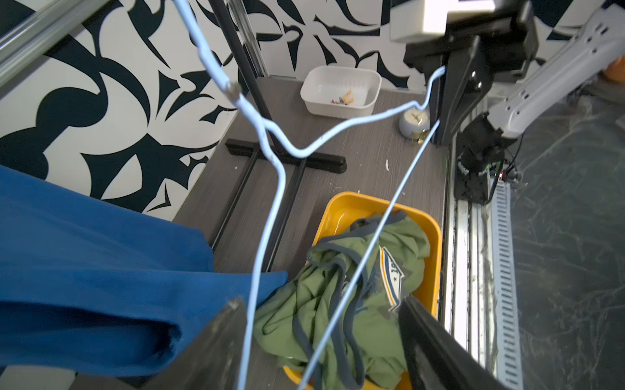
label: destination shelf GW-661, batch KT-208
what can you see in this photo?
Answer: there's a light blue wire shape, some blue fabric, a yellow bin with green clothing, a white bin, a black stand and part of a robot arm.
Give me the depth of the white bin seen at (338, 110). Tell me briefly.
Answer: The distance from the camera to the white bin seen at (338, 110) is 67.4 cm.
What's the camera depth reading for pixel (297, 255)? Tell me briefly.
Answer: Pixel (297, 255) sits 53.0 cm from the camera.
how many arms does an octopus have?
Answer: an octopus has eight arms.
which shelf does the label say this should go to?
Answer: it should go to shelf GW-661.
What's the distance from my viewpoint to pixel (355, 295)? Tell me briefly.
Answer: The distance from the camera to pixel (355, 295) is 36.6 cm.
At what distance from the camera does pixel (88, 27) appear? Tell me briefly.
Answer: Pixel (88, 27) is at a depth of 41.1 cm.
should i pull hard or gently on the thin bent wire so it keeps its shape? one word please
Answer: gently
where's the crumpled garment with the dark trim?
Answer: in the yellow bin
